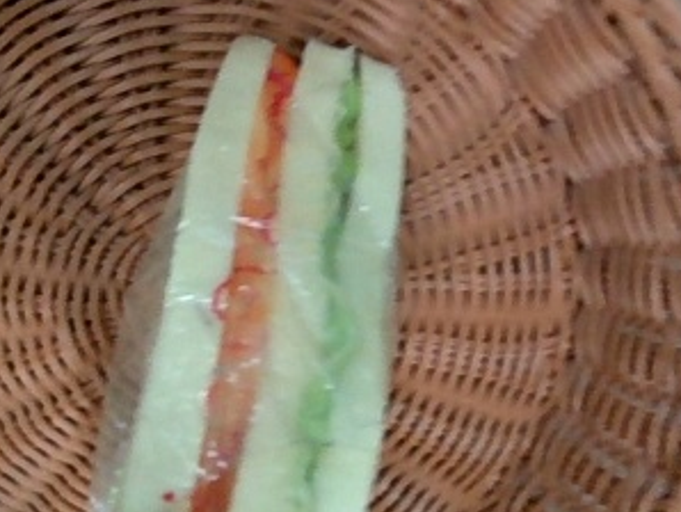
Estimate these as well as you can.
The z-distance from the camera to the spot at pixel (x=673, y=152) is 22.7cm.
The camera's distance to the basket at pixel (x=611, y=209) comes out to 24.6cm.
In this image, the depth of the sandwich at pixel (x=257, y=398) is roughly 21.5cm.
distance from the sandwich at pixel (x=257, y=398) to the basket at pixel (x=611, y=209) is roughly 11.1cm
